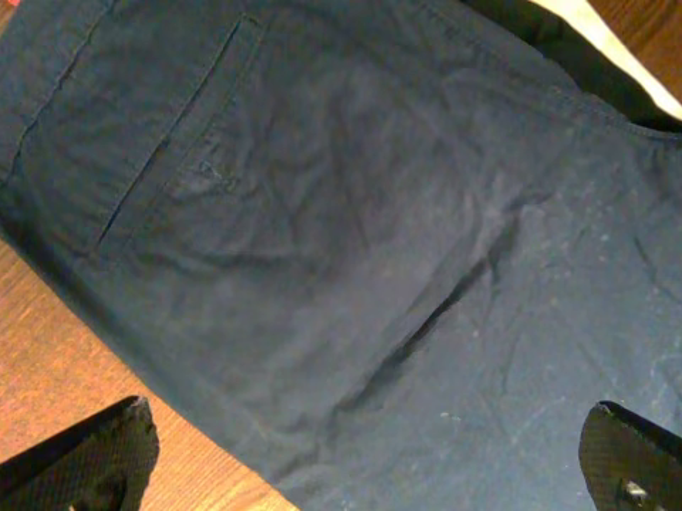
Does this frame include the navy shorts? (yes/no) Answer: yes
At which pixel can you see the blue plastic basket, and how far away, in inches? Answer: not in view
